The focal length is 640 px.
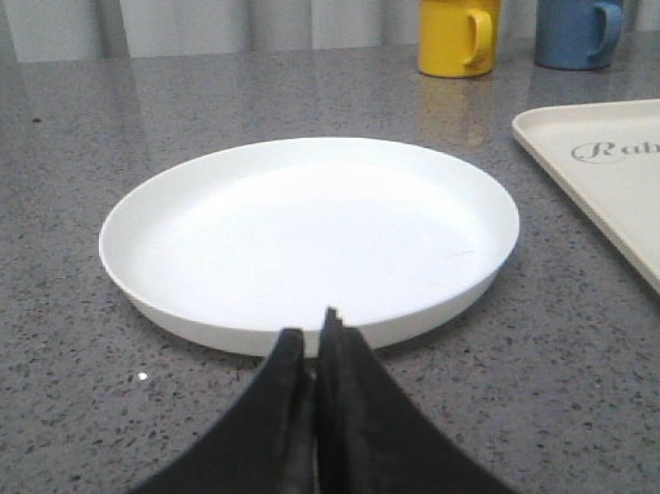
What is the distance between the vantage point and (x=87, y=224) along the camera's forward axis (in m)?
0.339

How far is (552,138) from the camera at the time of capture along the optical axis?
1.338 ft

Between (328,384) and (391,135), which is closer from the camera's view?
(328,384)

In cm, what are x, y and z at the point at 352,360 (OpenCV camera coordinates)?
(0.4, 1.8, 10.3)

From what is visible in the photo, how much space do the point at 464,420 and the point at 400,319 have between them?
39mm

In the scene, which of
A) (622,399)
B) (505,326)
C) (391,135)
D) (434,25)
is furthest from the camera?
(434,25)

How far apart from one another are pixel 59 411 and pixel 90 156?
25.3 cm

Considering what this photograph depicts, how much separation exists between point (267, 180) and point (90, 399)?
17.8cm

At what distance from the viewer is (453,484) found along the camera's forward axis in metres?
0.070

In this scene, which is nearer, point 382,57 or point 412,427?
point 412,427

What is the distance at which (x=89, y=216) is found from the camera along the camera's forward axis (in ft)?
1.139

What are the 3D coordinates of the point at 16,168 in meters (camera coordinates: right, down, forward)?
(-0.203, -0.051, 0.412)

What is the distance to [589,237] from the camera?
0.298 metres

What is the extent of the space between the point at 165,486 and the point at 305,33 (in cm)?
68.3

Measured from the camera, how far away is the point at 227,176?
0.360m

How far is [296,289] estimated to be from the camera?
0.877ft

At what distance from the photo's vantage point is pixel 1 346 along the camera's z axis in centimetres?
24.5

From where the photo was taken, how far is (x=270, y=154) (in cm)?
37.2

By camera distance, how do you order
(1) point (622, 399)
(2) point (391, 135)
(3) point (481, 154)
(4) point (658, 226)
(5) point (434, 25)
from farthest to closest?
1. (5) point (434, 25)
2. (2) point (391, 135)
3. (3) point (481, 154)
4. (4) point (658, 226)
5. (1) point (622, 399)

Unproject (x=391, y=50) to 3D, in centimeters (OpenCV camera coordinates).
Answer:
(6.5, -20.9, 67.2)

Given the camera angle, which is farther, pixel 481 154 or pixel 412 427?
pixel 481 154

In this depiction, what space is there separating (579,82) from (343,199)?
0.968ft

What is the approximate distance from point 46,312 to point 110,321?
0.099 feet
